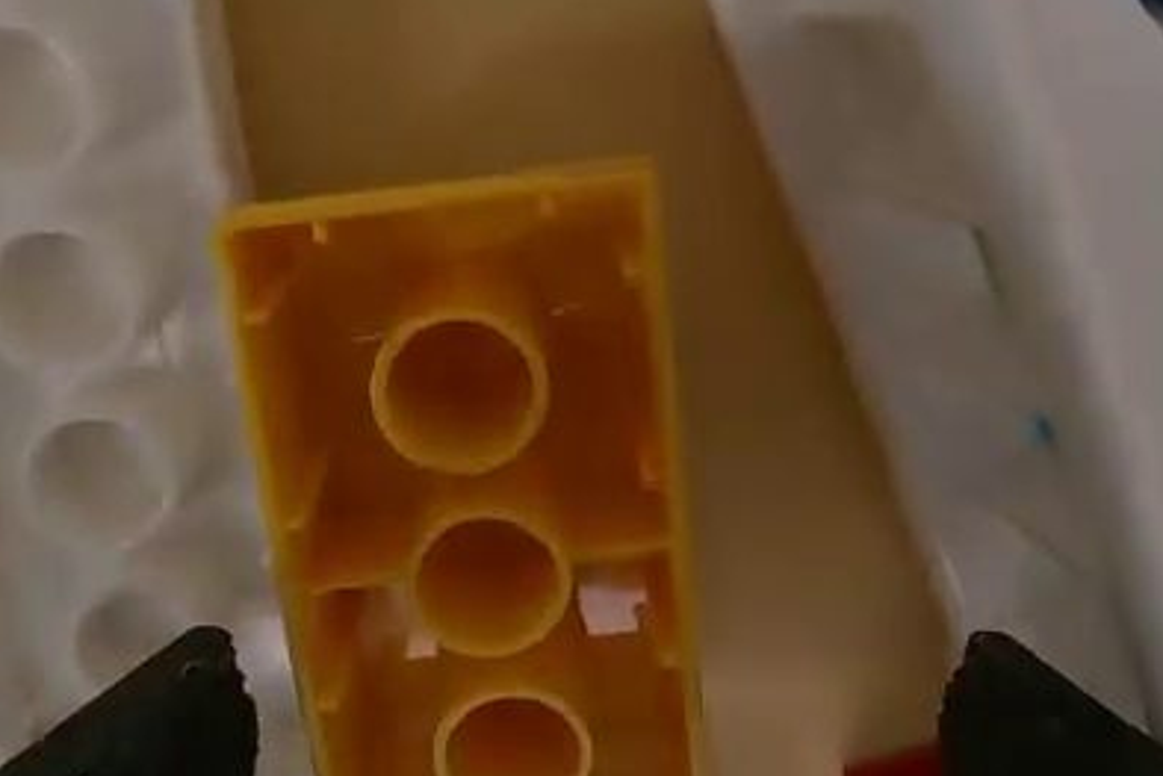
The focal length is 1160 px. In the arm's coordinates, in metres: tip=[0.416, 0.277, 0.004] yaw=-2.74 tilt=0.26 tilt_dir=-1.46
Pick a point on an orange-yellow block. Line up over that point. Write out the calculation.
Orange-yellow block: pixel (456, 343)
Where the gripper would land: (591, 672)
Error right in the picture: about -0.010 m
Error up in the picture: about 0.029 m
Picture right, in the arm's axes = (cos(yaw), sin(yaw)) = (cos(-2.74), sin(-2.74)) = (-0.920, -0.391)
Picture up, in the arm's axes = (-sin(yaw), cos(yaw)) = (0.391, -0.920)
Move = error right * picture right + error up * picture up = -0.010 * (-0.920, -0.391) + 0.029 * (0.391, -0.920) = (0.021, -0.023) m
Goal = tip + move = (0.416, 0.277) + (0.021, -0.023) = (0.437, 0.254) m
Distance to move = sqrt(0.021^2 + (-0.023)^2) = 0.031 m
Lined up before moving (within 0.02 m)? 0.031 >= 0.02, so no
